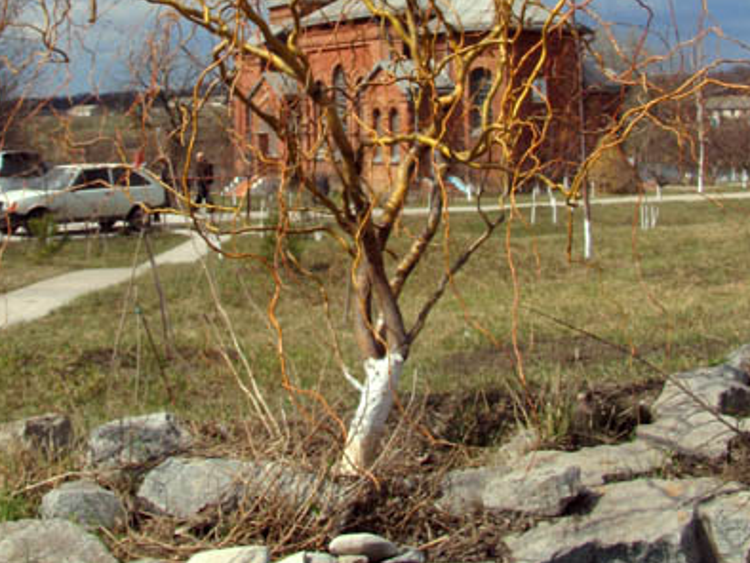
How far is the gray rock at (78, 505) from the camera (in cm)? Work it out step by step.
Edges: (43, 496), (128, 517)
Real size ≈ 33.7 cm
Size in pixels = sqrt((128 - 43)^2 + (517 - 496)^2) = 88 px
Focal length ≈ 1150 px
Distance from the camera = focal length * real size / size in pixels = 1150 * 33.7 / 88 = 440.4 cm
